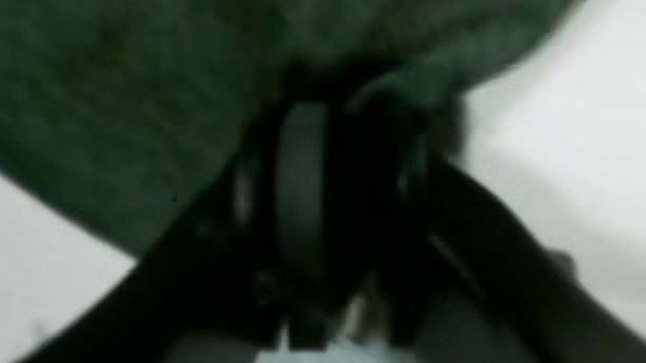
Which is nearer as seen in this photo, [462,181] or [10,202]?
[462,181]

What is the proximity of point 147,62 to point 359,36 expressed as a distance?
0.049 m

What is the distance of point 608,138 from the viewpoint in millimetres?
99

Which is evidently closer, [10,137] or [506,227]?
[506,227]

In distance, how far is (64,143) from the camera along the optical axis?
0.461 feet

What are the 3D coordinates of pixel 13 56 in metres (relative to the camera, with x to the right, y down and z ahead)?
(-0.070, -0.029, 0.140)

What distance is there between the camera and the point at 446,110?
0.110m

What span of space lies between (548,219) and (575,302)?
43 millimetres

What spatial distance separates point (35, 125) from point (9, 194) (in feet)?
0.088

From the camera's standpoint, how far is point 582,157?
0.102m

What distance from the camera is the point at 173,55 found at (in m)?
0.129

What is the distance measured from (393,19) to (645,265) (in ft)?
0.213

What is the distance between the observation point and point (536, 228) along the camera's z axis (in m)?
0.107

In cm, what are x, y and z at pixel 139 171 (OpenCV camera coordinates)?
(-4.1, -0.2, 13.6)

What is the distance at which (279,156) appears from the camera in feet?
0.291

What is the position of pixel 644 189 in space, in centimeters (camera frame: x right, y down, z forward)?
(5.7, 0.2, 9.8)

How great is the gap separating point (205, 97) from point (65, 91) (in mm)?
35

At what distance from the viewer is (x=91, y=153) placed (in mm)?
139

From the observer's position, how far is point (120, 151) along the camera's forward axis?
137 mm

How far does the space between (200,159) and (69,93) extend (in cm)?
3.5

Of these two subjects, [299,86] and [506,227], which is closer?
[506,227]
